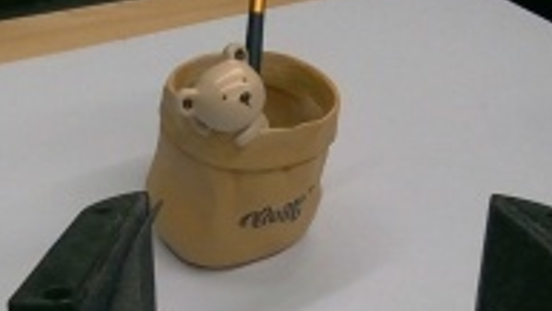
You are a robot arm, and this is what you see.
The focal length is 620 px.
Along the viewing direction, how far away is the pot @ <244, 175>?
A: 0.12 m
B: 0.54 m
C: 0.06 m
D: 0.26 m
D
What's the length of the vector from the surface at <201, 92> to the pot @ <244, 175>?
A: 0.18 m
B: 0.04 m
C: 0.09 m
B
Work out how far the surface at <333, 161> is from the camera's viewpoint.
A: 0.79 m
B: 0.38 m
B
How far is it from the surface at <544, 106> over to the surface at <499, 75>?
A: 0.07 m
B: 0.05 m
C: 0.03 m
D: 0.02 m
B
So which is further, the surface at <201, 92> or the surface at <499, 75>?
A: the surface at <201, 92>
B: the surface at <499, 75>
B
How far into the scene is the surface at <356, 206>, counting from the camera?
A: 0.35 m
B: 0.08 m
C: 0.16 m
A
